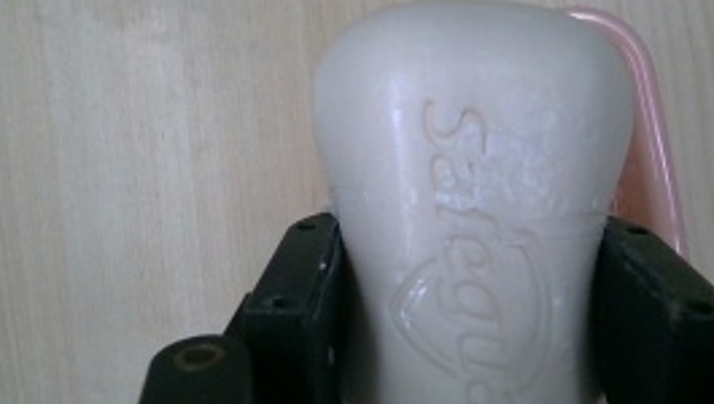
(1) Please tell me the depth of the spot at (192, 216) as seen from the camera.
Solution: 18.6 cm
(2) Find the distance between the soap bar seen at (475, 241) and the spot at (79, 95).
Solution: 16.6 cm
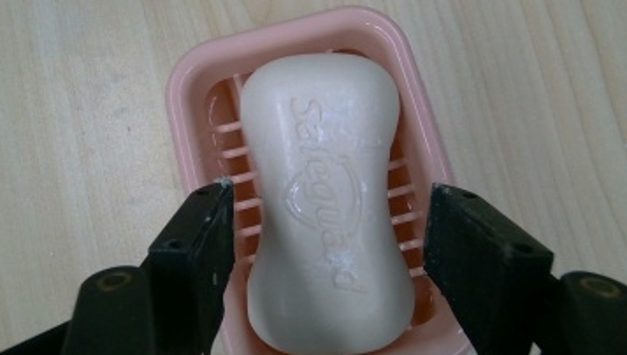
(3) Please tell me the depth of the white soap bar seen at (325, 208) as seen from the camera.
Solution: 10.7 cm
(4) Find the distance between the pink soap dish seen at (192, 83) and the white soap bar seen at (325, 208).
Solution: 6.2 cm
